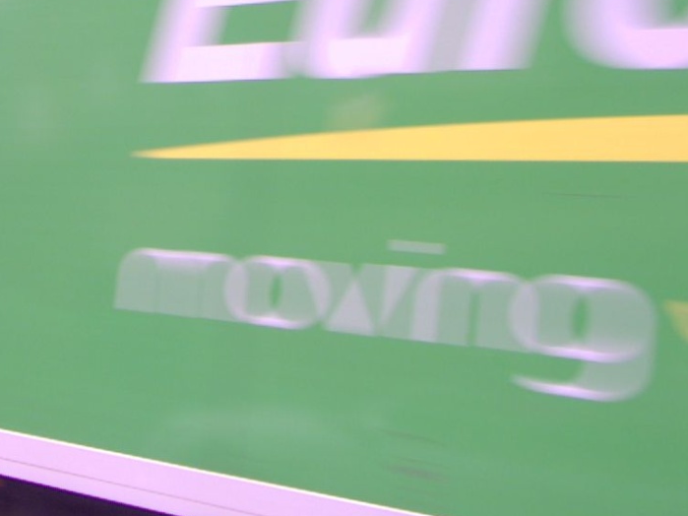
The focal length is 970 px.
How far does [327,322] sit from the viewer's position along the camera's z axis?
10.1 feet

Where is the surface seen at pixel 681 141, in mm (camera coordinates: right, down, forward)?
(860, -293, 2863)

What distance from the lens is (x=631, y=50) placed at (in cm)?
292

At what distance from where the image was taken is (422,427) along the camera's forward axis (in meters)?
2.95

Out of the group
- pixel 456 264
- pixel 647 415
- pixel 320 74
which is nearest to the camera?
pixel 647 415

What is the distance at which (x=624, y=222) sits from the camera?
287 centimetres

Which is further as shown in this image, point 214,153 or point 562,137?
point 214,153

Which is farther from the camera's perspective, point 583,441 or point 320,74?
point 320,74

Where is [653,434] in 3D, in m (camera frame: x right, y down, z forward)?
(0.78, 0.45, 2.77)

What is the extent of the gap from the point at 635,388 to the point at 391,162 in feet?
2.99

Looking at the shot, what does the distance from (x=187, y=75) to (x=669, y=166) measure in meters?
1.50

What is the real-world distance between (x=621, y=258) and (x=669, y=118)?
37cm

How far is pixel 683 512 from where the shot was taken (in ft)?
8.95

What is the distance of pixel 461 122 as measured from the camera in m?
3.02

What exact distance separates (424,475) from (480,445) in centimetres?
18

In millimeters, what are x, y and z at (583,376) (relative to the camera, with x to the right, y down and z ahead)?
(622, 316, 2847)

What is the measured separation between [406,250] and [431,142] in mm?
322

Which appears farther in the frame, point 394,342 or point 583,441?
point 394,342

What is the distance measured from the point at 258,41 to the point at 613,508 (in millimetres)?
1724

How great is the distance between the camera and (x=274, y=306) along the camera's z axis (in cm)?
314

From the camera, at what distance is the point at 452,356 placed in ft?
9.72

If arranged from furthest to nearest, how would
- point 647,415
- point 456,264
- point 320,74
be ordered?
point 320,74 → point 456,264 → point 647,415

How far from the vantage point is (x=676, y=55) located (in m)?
2.86
